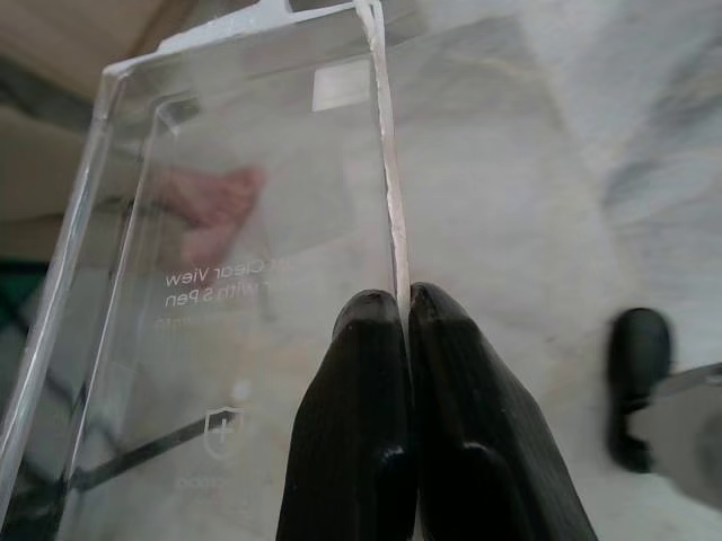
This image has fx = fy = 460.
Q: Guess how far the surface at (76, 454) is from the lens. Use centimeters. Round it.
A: 11
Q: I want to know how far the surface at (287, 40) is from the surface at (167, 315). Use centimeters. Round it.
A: 9
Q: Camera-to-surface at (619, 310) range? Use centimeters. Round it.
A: 59
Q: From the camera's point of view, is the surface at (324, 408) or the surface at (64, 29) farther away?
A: surface at (64, 29)
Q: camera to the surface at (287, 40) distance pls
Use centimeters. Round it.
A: 15
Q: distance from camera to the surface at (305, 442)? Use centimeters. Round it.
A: 6
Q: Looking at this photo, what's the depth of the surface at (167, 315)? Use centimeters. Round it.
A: 13
